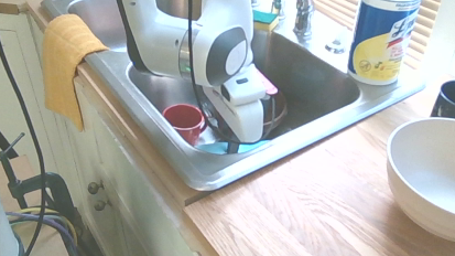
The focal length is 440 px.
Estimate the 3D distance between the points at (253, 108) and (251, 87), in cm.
3.6
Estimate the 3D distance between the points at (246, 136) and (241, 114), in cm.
4.4
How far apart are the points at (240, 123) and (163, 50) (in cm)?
18.2
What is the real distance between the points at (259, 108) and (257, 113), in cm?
0.8
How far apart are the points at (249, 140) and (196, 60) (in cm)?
19.8
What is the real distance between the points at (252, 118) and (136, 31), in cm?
23.9
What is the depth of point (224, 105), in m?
0.807
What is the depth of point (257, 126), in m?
0.749
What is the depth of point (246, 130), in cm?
74.4
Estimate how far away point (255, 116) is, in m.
0.739
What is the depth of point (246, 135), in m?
0.749
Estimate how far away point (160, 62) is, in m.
0.669
